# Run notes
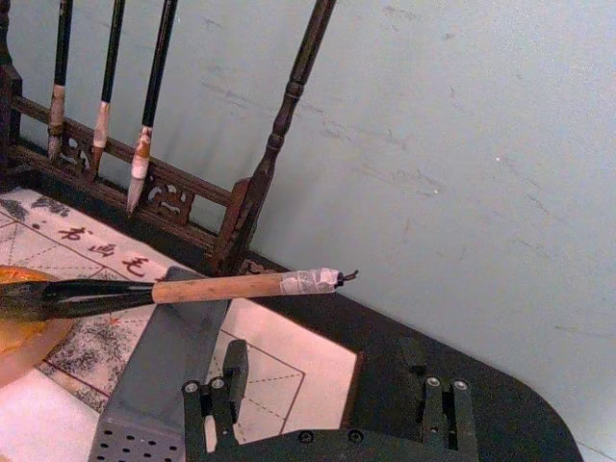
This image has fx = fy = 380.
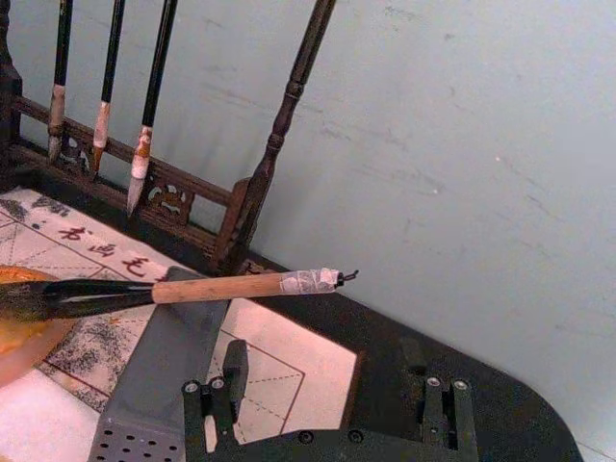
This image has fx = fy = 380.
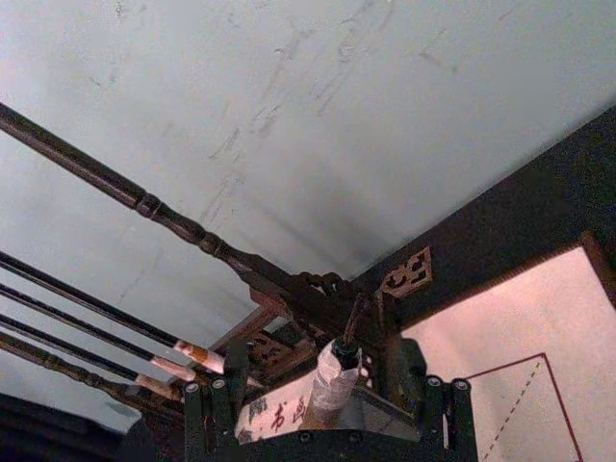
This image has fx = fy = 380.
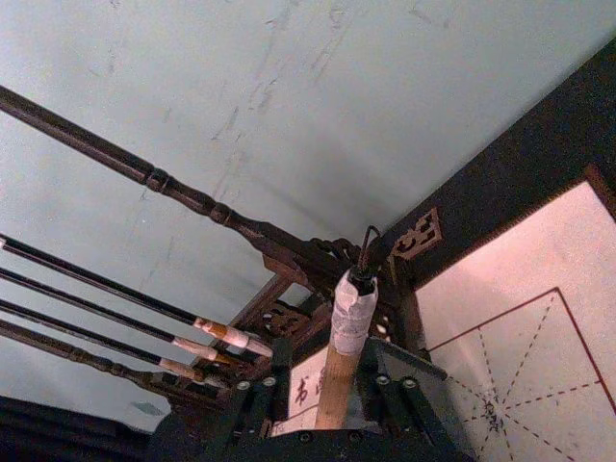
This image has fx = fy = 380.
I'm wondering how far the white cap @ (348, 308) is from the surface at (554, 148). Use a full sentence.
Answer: Taking depth into account, the surface at (554, 148) and the white cap @ (348, 308) are 0.196 metres apart.
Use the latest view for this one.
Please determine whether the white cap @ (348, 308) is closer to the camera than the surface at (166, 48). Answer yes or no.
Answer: yes
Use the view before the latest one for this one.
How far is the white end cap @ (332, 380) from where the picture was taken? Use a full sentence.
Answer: The distance from the camera to the white end cap @ (332, 380) is 0.124 metres.
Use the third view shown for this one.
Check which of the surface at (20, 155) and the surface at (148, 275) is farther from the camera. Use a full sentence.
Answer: Of the surface at (20, 155) and the surface at (148, 275), the one sitting further away is the surface at (148, 275).
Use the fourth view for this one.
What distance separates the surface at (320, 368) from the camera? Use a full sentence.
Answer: From the lens, the surface at (320, 368) is about 0.363 metres away.
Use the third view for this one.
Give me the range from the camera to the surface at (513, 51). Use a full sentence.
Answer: The distance between the lens and the surface at (513, 51) is 0.237 metres.
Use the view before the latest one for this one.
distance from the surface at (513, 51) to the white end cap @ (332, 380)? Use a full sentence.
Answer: Measured in 3D, the distance from the surface at (513, 51) to the white end cap @ (332, 380) is 0.232 metres.
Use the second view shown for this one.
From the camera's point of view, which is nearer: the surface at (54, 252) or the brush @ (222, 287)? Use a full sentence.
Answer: Between the surface at (54, 252) and the brush @ (222, 287), the one that comes first in depth is the brush @ (222, 287).
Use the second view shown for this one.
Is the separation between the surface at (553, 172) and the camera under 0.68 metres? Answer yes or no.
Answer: yes
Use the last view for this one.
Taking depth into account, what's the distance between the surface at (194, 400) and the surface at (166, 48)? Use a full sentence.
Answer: The vector from the surface at (194, 400) to the surface at (166, 48) has a length of 0.333 metres.
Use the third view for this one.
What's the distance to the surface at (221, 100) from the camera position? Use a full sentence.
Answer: The surface at (221, 100) sits 0.284 metres from the camera.
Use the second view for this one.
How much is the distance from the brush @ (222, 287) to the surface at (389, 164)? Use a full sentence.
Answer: A string stretched from the brush @ (222, 287) to the surface at (389, 164) would measure 0.234 metres.
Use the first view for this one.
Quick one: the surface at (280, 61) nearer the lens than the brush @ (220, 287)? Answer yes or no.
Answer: no
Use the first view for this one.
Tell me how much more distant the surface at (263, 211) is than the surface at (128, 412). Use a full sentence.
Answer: The depth gap between the surface at (128, 412) and the farther surface at (263, 211) is 0.275 metres.
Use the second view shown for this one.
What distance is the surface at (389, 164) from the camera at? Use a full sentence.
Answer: The estimated depth of the surface at (389, 164) from the camera is 0.387 metres.
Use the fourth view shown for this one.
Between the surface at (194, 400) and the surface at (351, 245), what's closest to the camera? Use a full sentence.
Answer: Of the surface at (194, 400) and the surface at (351, 245), the lower depth value goes to the surface at (351, 245).
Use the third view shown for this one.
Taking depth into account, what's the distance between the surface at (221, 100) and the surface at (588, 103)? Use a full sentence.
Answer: The distance of the surface at (221, 100) from the surface at (588, 103) is about 0.255 metres.
